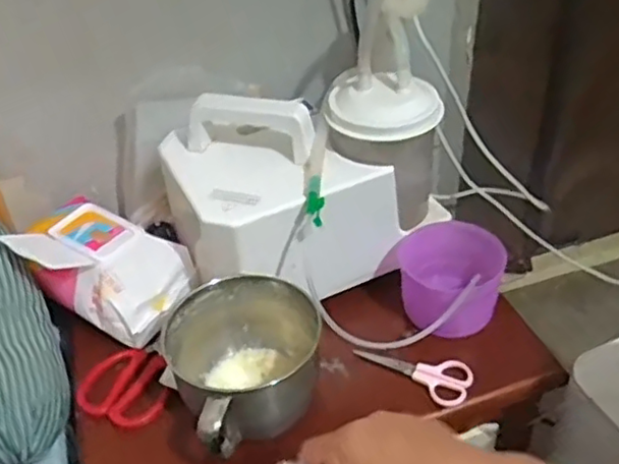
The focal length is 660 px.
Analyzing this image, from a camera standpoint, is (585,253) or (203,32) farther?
(585,253)

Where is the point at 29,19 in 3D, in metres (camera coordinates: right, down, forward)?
(-0.325, -0.246, 0.766)

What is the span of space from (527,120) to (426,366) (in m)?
0.619

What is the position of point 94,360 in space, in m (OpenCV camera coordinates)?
(-0.234, 0.140, 0.719)

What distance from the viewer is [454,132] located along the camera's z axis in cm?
89.5

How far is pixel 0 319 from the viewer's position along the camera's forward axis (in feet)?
2.165

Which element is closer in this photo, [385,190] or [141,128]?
[385,190]

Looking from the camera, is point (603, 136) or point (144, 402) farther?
point (603, 136)

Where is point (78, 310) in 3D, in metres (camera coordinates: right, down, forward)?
(-0.242, 0.083, 0.696)

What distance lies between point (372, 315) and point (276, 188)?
0.603 ft

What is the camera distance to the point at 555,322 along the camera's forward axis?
1246 millimetres

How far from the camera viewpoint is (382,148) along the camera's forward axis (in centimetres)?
68.0

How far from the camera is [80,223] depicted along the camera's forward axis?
731mm

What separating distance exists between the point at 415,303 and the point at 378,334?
2.10 inches

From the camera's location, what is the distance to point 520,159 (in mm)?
1163

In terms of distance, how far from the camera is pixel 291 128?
2.124 ft

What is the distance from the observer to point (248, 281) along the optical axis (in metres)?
0.634

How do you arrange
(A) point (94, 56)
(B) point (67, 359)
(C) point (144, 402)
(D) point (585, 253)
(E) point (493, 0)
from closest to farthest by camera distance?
1. (C) point (144, 402)
2. (B) point (67, 359)
3. (A) point (94, 56)
4. (E) point (493, 0)
5. (D) point (585, 253)

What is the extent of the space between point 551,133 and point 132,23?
2.413 ft

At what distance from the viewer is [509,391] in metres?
0.632

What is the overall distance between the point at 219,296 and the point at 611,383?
377mm

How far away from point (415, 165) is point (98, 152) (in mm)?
386

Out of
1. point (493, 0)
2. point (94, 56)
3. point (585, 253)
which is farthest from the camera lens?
point (585, 253)
